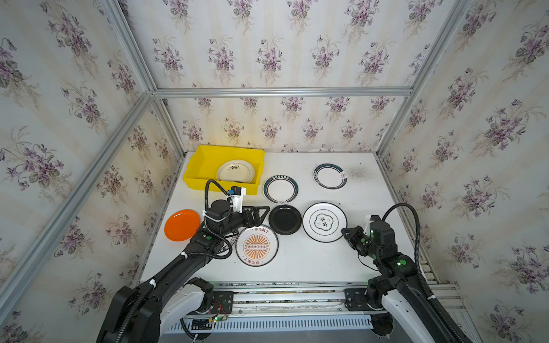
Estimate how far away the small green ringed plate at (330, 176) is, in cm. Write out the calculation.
True size ≈ 18.9 cm
Edges: (312, 176), (347, 176)
Apparent size = 347 - 312 = 35 px
Focal length ≈ 210 px
Distance from the camera = focal length × true size / apparent size = 210 × 18.9 / 35 = 113.4 cm
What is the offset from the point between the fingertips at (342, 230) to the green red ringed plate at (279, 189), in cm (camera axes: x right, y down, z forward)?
-24.5, -14.4, 24.4
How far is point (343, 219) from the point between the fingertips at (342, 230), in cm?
4.5
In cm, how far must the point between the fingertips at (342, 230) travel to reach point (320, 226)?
8.5
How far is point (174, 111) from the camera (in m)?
1.11
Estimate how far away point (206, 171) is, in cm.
111.7
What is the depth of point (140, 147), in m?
0.90
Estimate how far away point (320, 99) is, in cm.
106.1
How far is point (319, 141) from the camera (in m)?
1.24
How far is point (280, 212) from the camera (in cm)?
98.1
